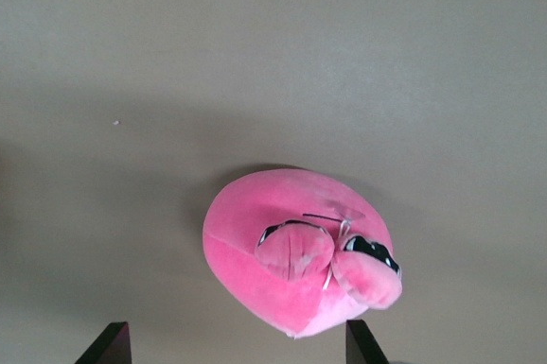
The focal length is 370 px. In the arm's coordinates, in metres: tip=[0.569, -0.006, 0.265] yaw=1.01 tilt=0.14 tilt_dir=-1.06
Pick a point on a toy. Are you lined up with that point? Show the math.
Toy: pixel (296, 245)
Where the gripper would land: (255, 243)
Offset right in the picture ≈ 0.029 m
Offset up in the picture ≈ 0.005 m
Picture right, in the arm's axes = (cos(yaw), sin(yaw)) = (cos(1.01), sin(1.01)) = (0.532, 0.847)
Picture up, in the arm's axes = (-sin(yaw), cos(yaw)) = (-0.847, 0.532)
Move = offset right · picture right + offset up · picture up = 0.029 · (0.532, 0.847) + 0.005 · (-0.847, 0.532) = (0.011, 0.027) m
Target = tip + move = (0.569, -0.006) + (0.011, 0.027) = (0.580, 0.021) m
Distance to move = √(0.011² + 0.027²) = 0.029 m
Lined up (within 0.02 m)? 0.029 ≥ 0.02, so no
